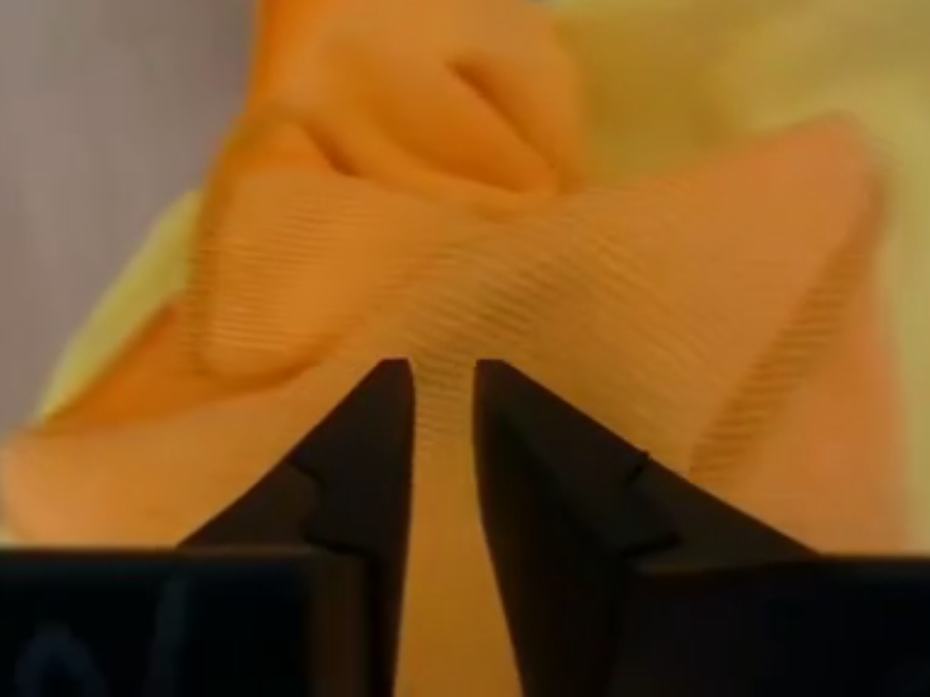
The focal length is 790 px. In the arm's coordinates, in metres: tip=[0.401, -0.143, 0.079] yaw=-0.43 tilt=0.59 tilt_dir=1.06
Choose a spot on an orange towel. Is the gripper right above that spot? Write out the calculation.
Orange towel: pixel (414, 239)
Spot straight below the gripper: (409, 429)
Gap right in the image ≈ -0.004 m
Gap up in the image ≈ 0.027 m
Image right, in the arm's axes = (cos(yaw), sin(yaw)) = (cos(-0.43), sin(-0.43)) = (0.909, -0.417)
Image up, in the arm's axes = (-sin(yaw), cos(yaw)) = (0.417, 0.909)
Move = gap right × image right + gap up × image up = -0.004 × (0.909, -0.417) + 0.027 × (0.417, 0.909) = (0.008, 0.026) m
New position = tip + move = (0.401, -0.143) + (0.008, 0.026) = (0.409, -0.117) m
Length of the move = √(0.008² + 0.026²) = 0.027 m
Lined up (within 0.02 m)? 0.027 ≥ 0.02, so no
